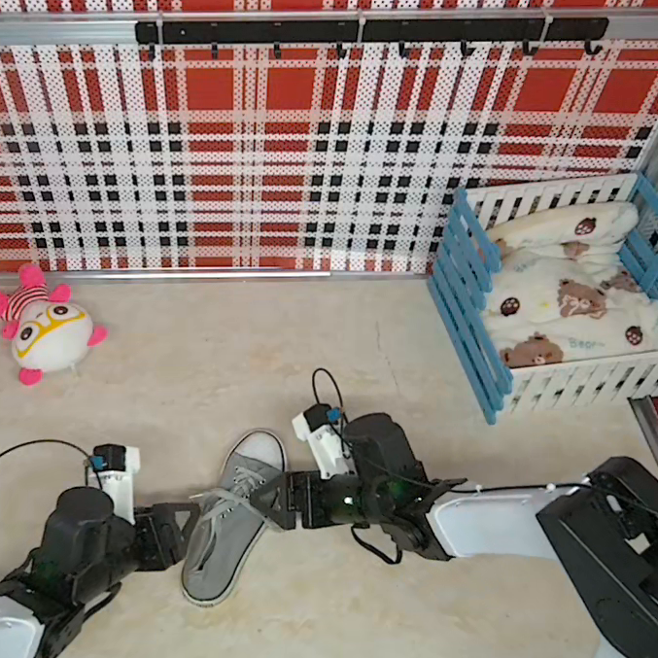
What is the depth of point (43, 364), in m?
1.072
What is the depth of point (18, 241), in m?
1.243
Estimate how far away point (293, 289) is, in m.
1.261
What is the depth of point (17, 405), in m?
1.082
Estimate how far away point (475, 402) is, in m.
1.070
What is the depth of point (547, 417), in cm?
105.1
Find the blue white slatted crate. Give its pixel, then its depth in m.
(536, 391), 1.021 m
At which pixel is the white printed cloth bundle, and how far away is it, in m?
(560, 289), 1.063 m
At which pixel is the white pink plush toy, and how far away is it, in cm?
(46, 329), 106.1 cm
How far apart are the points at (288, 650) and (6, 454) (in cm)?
41.0
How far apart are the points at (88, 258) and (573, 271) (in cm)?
80.9
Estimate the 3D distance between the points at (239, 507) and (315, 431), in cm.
14.2
